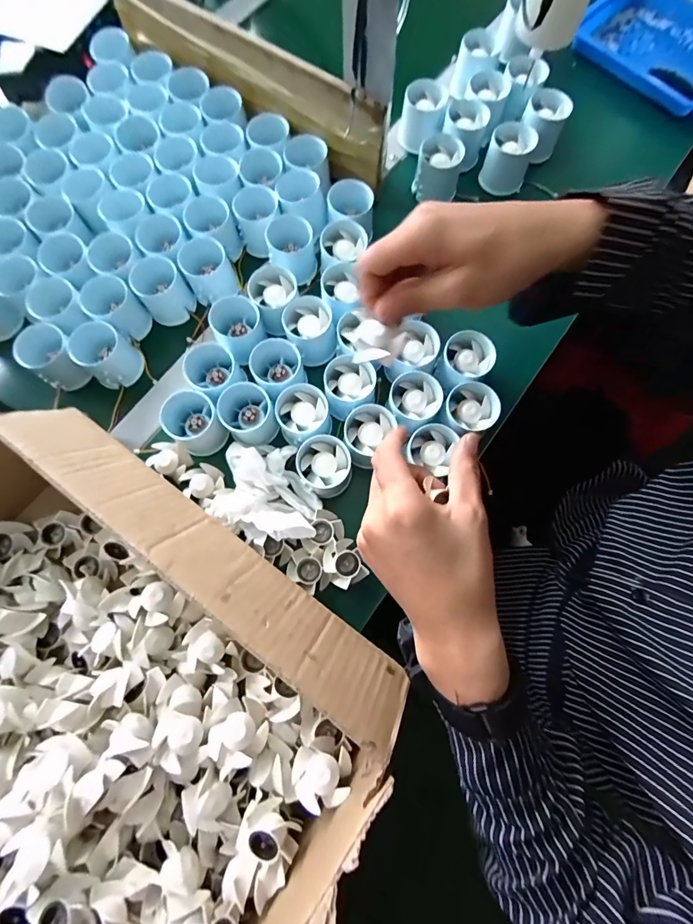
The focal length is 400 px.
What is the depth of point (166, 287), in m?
0.43
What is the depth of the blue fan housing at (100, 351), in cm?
43.1
